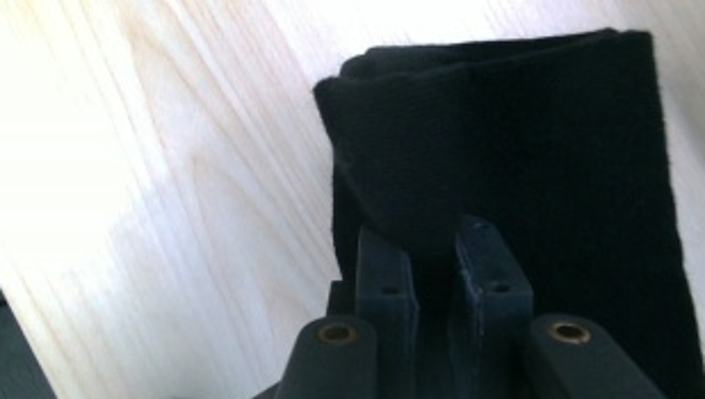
Operator: If you measured straight from point x=694, y=370 to the folded black cloth at pixel x=539, y=167 with a ruler, what would you get? Answer in a sentence.
Robot: The distance from point x=694, y=370 to the folded black cloth at pixel x=539, y=167 is 5.7 cm.
Operator: Guess how far the folded black cloth at pixel x=539, y=167 is from the lens. Answer in a sentence.
Robot: From where the picture was taken, the folded black cloth at pixel x=539, y=167 is about 10.5 cm away.
Operator: Assess if point x=694, y=370 is at a larger distance from the camera than point x=514, y=372.
Robot: Yes
Operator: Hey, which is nearer the camera, point x=585, y=331 or point x=165, y=44? Answer in a sentence.
Robot: Weighing point x=585, y=331 against point x=165, y=44 for camera distance, the nearer is point x=585, y=331.
Operator: So how far away from us is point x=26, y=51 in this picture? Answer in a sentence.
Robot: The depth at point x=26, y=51 is 15.0 cm.
